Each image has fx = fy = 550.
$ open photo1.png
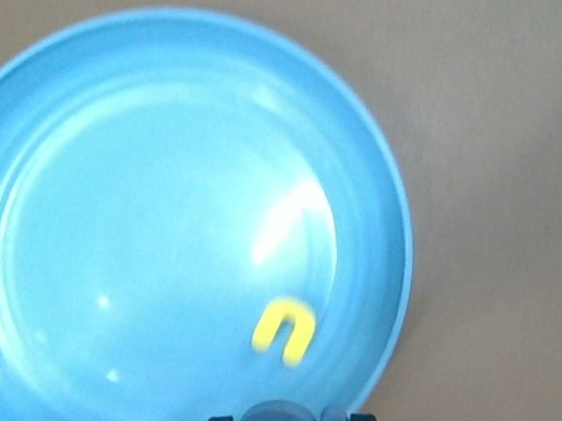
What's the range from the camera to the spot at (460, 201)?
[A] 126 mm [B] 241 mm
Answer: B
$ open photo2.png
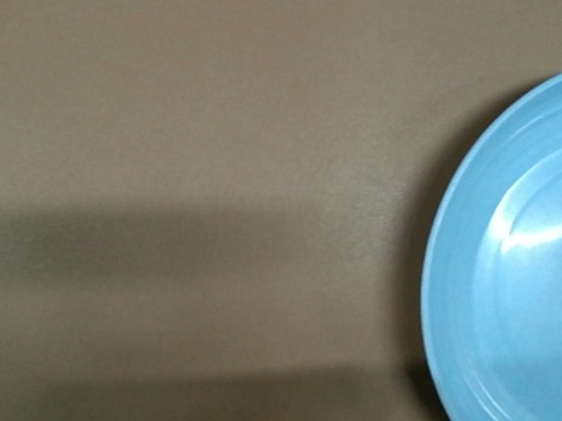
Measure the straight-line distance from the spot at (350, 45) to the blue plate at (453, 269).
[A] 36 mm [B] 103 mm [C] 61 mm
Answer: B
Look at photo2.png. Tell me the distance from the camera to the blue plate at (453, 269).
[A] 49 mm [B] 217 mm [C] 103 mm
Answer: B
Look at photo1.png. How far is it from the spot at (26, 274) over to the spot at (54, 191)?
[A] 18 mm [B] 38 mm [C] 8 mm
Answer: B
